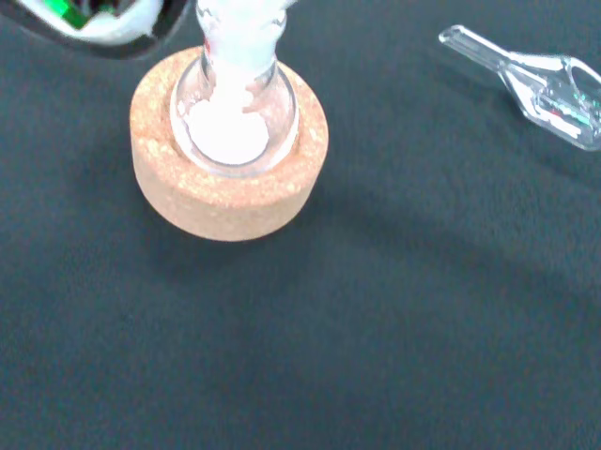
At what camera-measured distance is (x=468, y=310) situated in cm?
24.7

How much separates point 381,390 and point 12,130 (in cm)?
18.2

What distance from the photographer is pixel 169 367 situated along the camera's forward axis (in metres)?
0.21

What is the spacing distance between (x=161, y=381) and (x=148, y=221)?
64mm

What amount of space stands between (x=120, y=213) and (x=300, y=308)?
8.2 centimetres

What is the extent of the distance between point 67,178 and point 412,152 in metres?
0.16

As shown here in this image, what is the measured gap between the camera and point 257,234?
23.7cm

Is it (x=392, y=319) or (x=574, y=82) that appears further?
(x=574, y=82)

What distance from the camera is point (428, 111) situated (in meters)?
0.29

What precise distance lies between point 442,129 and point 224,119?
0.13 m

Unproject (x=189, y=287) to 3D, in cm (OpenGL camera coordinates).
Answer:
(-4.4, -2.4, -22.4)

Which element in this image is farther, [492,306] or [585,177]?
[585,177]

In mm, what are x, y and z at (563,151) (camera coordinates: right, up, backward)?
(137, 39, -303)

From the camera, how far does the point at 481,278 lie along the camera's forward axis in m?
0.26

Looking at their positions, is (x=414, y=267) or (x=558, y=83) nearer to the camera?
(x=414, y=267)

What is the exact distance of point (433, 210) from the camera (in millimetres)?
267

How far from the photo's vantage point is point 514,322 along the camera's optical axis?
25.0cm

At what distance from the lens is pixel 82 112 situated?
0.25 metres

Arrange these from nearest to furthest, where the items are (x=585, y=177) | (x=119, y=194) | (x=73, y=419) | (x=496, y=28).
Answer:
(x=73, y=419), (x=119, y=194), (x=585, y=177), (x=496, y=28)

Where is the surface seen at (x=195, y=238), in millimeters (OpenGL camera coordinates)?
(-44, -5, -234)

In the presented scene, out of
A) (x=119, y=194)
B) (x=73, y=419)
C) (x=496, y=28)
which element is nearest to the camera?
(x=73, y=419)

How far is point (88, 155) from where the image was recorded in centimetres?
23.9

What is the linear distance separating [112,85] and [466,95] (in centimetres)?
17.8
